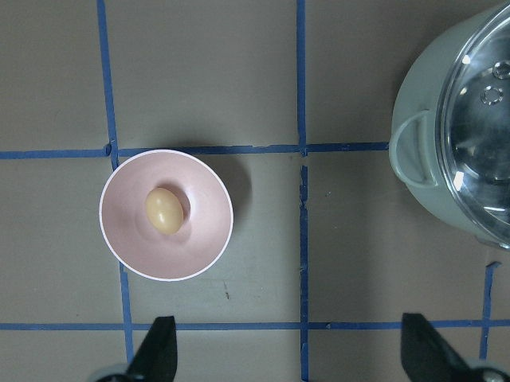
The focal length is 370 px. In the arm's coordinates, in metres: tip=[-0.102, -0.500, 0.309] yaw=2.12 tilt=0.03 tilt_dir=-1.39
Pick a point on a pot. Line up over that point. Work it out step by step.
Pot: pixel (450, 123)
Going straight down, the gripper lands at: (275, 211)
Error right in the picture ~ 0.152 m
Error up in the picture ~ 0.098 m
Picture right, in the arm's axes = (cos(yaw), sin(yaw)) = (cos(2.12), sin(2.12)) = (-0.522, 0.853)
Picture up, in the arm's axes = (-sin(yaw), cos(yaw)) = (-0.853, -0.522)
Move = error right * picture right + error up * picture up = 0.152 * (-0.522, 0.853) + 0.098 * (-0.853, -0.522) = (-0.163, 0.078) m
Goal = tip + move = (-0.102, -0.500) + (-0.163, 0.078) = (-0.265, -0.422) m
Length of the move = sqrt((-0.163)**2 + 0.078**2) = 0.181 m
Lined up already (within 0.02 m)? 0.181 >= 0.02, so no
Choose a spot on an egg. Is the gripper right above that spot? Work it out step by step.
Egg: pixel (163, 208)
Going straight down, the gripper lands at: (275, 211)
Error right in the picture ~ -0.134 m
Error up in the picture ~ 0.011 m
Picture right, in the arm's axes = (cos(yaw), sin(yaw)) = (cos(2.12), sin(2.12)) = (-0.522, 0.853)
Picture up, in the arm's axes = (-sin(yaw), cos(yaw)) = (-0.853, -0.522)
Move = error right * picture right + error up * picture up = -0.134 * (-0.522, 0.853) + 0.011 * (-0.853, -0.522) = (0.061, -0.120) m
Goal = tip + move = (-0.102, -0.500) + (0.061, -0.120) = (-0.041, -0.620) m
Length of the move = sqrt(0.061**2 + (-0.120)**2) = 0.135 m
Lined up (within 0.02 m)? 0.135 >= 0.02, so no
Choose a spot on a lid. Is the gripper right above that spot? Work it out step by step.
Lid: pixel (473, 115)
Going straight down, the gripper lands at: (275, 211)
Error right in the picture ~ 0.221 m
Error up in the picture ~ 0.112 m
Picture right, in the arm's axes = (cos(yaw), sin(yaw)) = (cos(2.12), sin(2.12)) = (-0.522, 0.853)
Picture up, in the arm's axes = (-sin(yaw), cos(yaw)) = (-0.853, -0.522)
Move = error right * picture right + error up * picture up = 0.221 * (-0.522, 0.853) + 0.112 * (-0.853, -0.522) = (-0.211, 0.130) m
Goal = tip + move = (-0.102, -0.500) + (-0.211, 0.130) = (-0.313, -0.370) m
Length of the move = sqrt((-0.211)**2 + 0.130**2) = 0.248 m
Lined up (within 0.02 m)? 0.248 >= 0.02, so no
